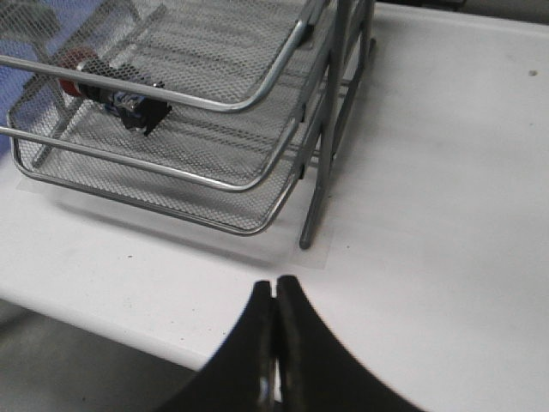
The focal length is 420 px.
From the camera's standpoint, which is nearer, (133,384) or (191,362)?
(191,362)

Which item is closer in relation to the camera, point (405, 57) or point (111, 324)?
point (111, 324)

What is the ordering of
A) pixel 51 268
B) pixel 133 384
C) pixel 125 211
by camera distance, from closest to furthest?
pixel 51 268
pixel 125 211
pixel 133 384

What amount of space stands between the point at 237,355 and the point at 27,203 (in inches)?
15.86

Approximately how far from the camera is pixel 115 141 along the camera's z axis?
1.437 feet

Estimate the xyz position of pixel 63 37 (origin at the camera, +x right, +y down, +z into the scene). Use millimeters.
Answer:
(-142, -108, 289)

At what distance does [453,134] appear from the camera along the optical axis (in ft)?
1.385

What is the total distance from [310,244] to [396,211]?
0.276ft

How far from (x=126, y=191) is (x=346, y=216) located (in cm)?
20.8

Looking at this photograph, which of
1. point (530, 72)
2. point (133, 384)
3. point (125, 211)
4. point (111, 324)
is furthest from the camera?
point (133, 384)

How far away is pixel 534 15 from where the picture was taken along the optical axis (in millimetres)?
512

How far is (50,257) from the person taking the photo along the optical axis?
0.373 meters

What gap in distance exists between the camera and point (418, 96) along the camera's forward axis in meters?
0.454

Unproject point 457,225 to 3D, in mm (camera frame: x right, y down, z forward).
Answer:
(159, 25, 365)

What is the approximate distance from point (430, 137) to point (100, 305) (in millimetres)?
339

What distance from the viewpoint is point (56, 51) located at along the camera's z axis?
0.923 ft

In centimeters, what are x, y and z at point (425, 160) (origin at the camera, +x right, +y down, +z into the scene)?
(14.6, -3.4, 40.6)

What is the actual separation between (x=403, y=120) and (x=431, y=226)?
0.125 m

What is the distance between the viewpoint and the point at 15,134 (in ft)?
1.038

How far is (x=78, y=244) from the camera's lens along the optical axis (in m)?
0.378

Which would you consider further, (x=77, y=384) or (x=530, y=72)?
(x=77, y=384)

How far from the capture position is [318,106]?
0.375 m

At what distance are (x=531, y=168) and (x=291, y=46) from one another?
0.948ft
